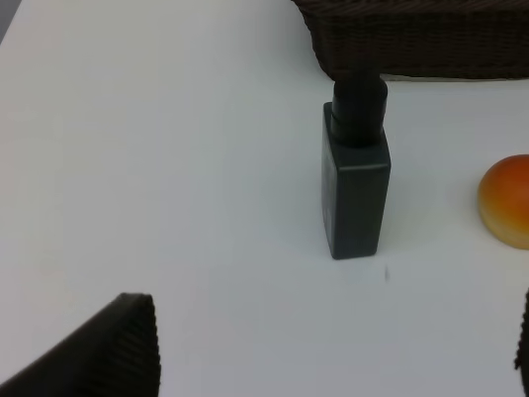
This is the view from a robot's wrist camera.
Measured from the camera, the pump bottle at (x=356, y=190) is 14 in away.
In the photo, the pump bottle at (x=356, y=190) is found to the right of the gripper.
